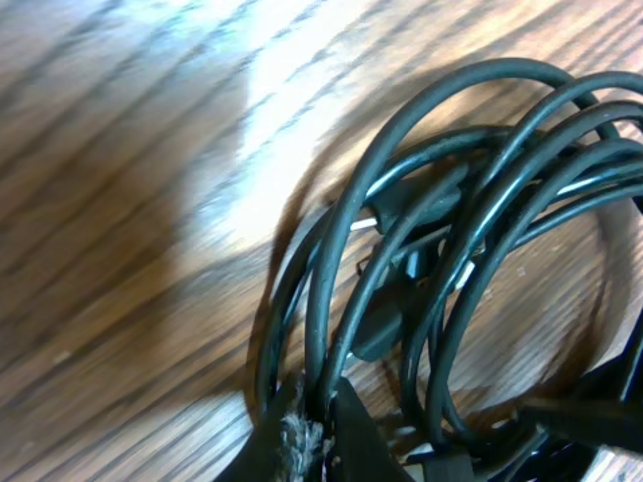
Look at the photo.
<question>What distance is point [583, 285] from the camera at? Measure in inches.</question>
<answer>5.5</answer>
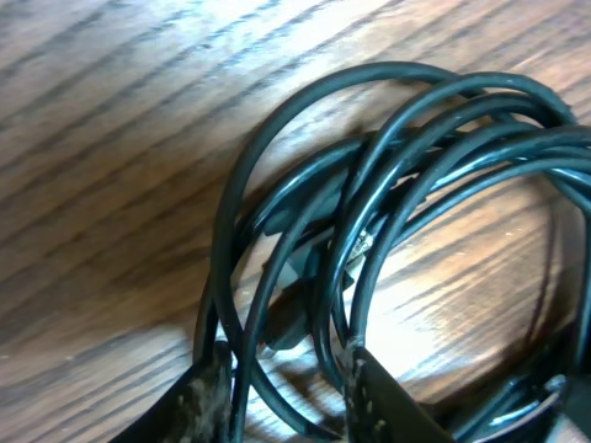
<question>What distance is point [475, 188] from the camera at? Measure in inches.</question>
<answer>4.2</answer>
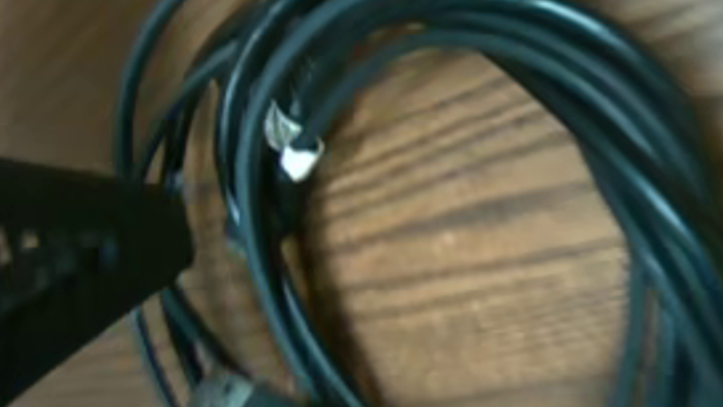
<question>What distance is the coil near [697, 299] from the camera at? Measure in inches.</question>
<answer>4.7</answer>
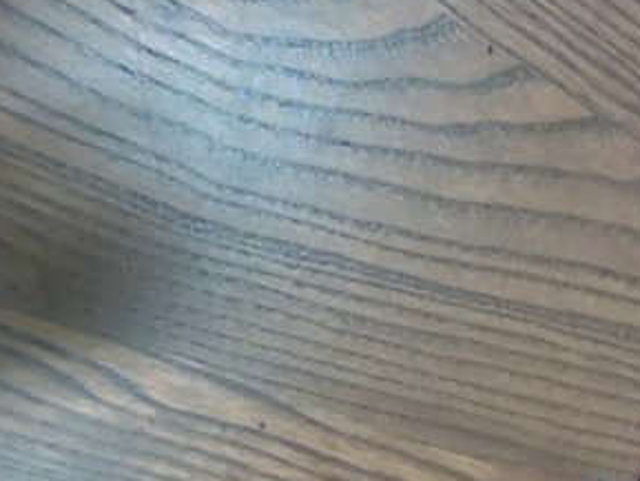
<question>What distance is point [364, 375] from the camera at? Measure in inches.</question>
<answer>9.0</answer>
